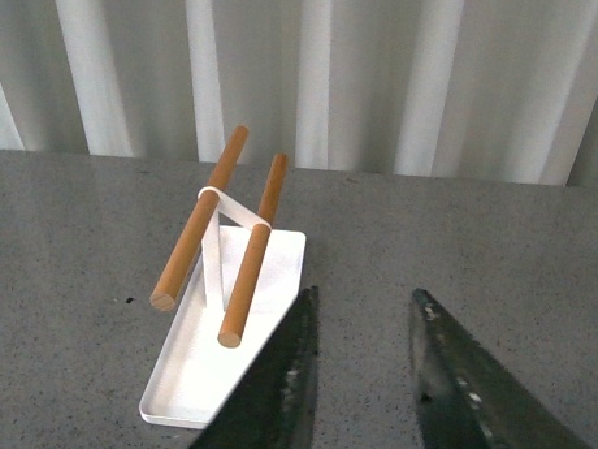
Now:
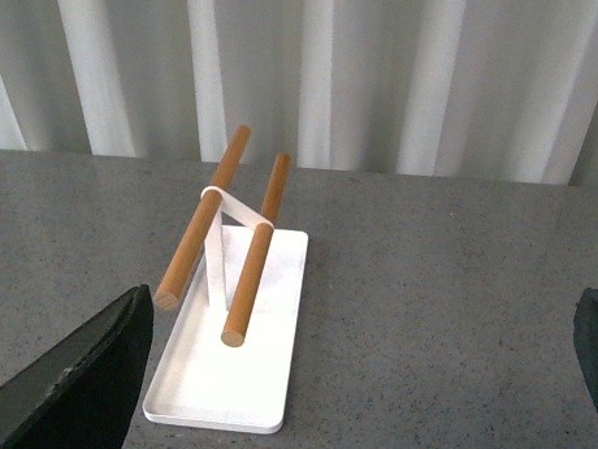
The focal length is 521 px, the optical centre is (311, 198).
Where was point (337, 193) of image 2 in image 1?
[335, 193]
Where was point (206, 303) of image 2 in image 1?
[203, 304]
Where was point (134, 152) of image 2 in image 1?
[132, 153]
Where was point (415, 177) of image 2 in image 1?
[413, 178]
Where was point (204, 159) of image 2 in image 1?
[202, 159]
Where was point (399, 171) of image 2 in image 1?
[397, 171]
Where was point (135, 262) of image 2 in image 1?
[133, 262]
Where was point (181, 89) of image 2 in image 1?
[179, 89]
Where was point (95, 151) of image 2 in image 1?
[93, 151]
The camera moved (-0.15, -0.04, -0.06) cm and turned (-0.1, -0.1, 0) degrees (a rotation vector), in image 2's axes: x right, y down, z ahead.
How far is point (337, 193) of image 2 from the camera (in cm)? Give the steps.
In image 1: (335, 193)
Lens distortion: small
Corrected for the turn = (335, 193) rotated by (0.1, 0.1, 0) degrees = (336, 192)
Shift in x = 336 − 337 = -1 px, too small to triangulate
Estimated depth ≈ 68.3 cm
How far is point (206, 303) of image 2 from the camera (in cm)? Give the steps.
In image 1: (203, 304)
Lens distortion: small
Corrected for the turn = (203, 304) rotated by (0.1, 0.1, 0) degrees = (204, 303)
Shift in x = 204 − 206 = -2 px, too small to triangulate
Estimated depth ≈ 49.0 cm
